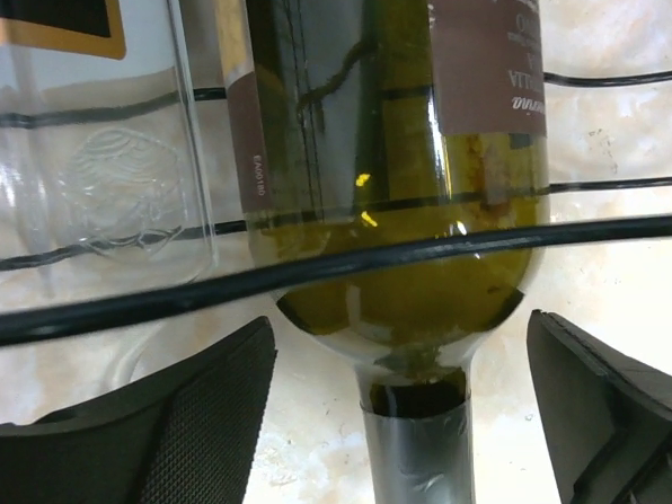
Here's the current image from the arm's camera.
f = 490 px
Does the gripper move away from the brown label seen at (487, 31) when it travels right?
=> No
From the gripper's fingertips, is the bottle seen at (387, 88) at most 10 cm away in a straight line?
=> Yes
